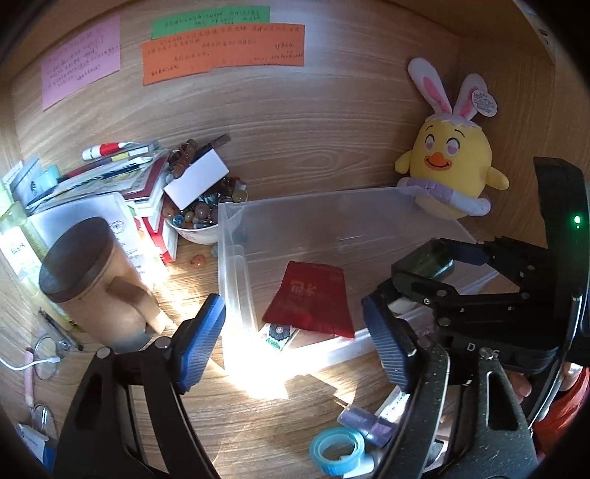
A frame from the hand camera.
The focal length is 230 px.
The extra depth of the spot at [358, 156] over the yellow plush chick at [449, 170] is 93 mm.
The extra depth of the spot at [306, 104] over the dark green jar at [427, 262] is 115 mm.
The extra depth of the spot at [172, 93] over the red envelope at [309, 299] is 44 mm.
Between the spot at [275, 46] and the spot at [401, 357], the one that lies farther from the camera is the spot at [275, 46].
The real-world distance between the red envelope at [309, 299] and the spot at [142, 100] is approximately 301 mm.
